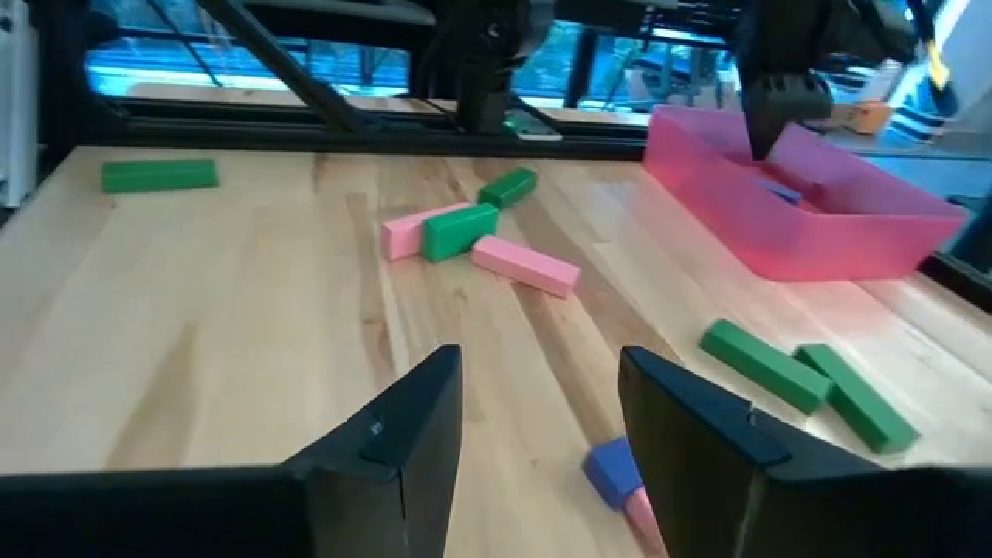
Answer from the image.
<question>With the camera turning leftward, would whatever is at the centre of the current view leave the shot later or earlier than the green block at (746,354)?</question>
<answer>later</answer>
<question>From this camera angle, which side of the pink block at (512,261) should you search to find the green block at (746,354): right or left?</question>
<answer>right</answer>
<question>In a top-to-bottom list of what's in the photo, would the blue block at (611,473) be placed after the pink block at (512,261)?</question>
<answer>yes</answer>
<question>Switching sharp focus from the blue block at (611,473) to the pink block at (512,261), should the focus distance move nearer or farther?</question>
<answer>farther</answer>
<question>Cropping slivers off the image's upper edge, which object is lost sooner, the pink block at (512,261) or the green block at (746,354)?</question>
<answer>the pink block</answer>
